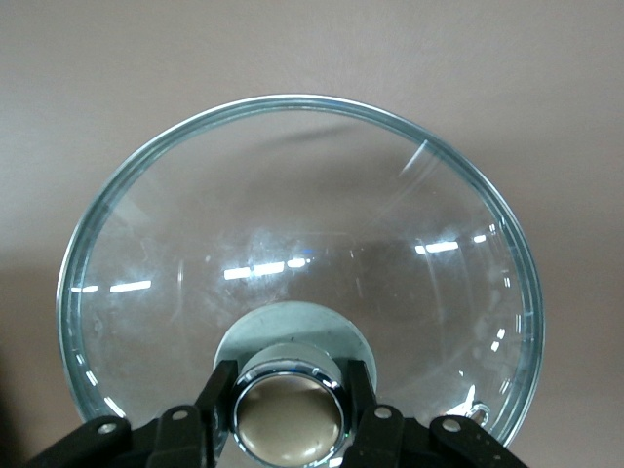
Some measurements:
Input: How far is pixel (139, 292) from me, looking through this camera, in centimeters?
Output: 20.6 centimeters
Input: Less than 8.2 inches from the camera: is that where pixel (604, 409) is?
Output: No
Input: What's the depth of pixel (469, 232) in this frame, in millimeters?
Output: 252 millimeters
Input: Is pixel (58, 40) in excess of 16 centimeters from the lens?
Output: Yes
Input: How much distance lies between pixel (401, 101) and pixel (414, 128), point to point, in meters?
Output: 0.109 meters
